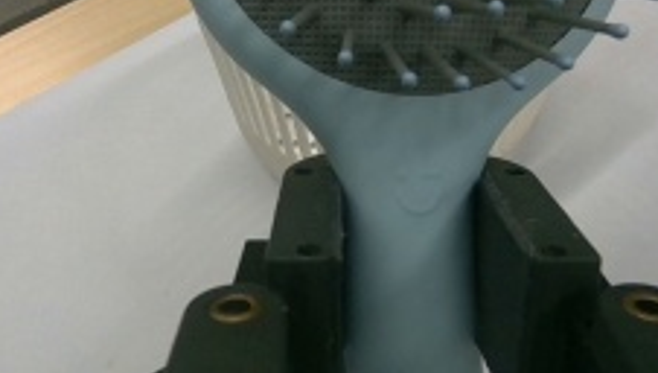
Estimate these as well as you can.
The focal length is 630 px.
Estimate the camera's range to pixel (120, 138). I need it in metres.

I'd say 0.320 m.

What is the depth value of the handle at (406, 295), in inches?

I'd say 3.6 in.

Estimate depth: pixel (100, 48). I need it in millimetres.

397 mm from the camera.

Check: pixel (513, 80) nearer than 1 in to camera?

No

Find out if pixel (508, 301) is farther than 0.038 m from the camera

Yes

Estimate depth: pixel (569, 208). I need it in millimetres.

About 271 mm from the camera.

